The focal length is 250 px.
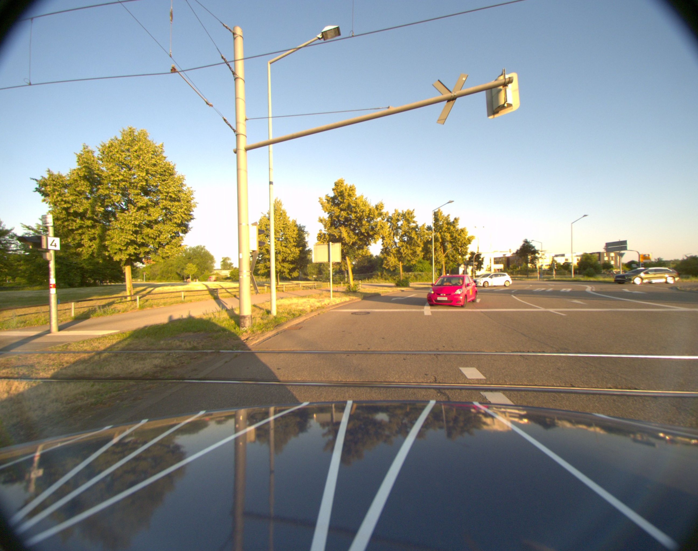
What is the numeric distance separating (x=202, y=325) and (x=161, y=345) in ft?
6.88

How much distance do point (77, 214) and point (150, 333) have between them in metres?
8.59

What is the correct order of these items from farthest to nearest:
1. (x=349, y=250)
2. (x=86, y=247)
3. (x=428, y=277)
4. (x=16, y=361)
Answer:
(x=428, y=277)
(x=349, y=250)
(x=86, y=247)
(x=16, y=361)

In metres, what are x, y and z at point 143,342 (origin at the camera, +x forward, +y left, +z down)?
(6.63, 5.60, 1.74)

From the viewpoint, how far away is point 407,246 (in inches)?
1032

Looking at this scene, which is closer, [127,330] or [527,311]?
[127,330]

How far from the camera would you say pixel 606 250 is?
99.0ft

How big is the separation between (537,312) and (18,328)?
1853 centimetres

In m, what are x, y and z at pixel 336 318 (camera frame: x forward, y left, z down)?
(9.60, 0.54, 1.58)

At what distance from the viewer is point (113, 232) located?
40.4ft

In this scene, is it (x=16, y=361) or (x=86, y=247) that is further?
(x=86, y=247)

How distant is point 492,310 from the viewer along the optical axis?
1038cm

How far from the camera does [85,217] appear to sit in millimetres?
11874

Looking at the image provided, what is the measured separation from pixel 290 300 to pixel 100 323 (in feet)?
27.8

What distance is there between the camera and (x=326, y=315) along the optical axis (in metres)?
10.5

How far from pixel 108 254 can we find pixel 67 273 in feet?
88.4

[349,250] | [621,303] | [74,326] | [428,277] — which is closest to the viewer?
[74,326]

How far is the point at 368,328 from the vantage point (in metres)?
7.76

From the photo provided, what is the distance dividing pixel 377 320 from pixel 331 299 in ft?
25.5

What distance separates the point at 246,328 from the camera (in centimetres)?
699

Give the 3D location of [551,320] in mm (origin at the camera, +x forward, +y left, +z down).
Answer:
(7979, -6531, 1366)

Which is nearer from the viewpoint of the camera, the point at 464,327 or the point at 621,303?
the point at 464,327

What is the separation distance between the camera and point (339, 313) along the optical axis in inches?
431
